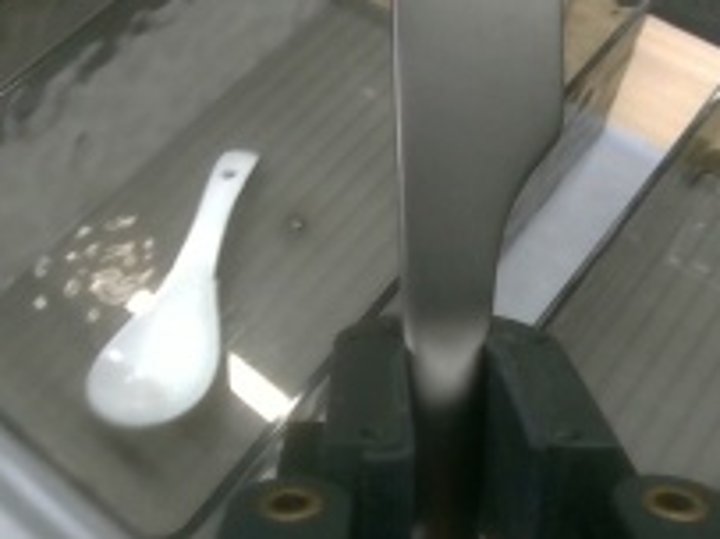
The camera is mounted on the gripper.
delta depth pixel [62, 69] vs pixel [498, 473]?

In this image, pixel [62, 69] is behind pixel [498, 473] by roughly 0.197 m.

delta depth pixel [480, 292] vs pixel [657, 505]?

In this image, pixel [480, 292] is behind pixel [657, 505] by roughly 0.027 m.

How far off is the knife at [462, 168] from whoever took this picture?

The depth at the knife at [462, 168] is 0.093 m.

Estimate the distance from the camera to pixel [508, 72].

From the viewpoint of this photo, pixel [508, 72] is 0.092 m away.

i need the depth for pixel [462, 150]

Relative to the camera, pixel [462, 150] sits at a depth of 0.093 m.

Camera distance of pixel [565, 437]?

From where the picture was taken, pixel [565, 437] is about 0.073 m away.

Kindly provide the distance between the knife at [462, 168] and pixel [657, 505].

In the real scene, the knife at [462, 168] and pixel [657, 505] are separated by 0.044 m, point to point.

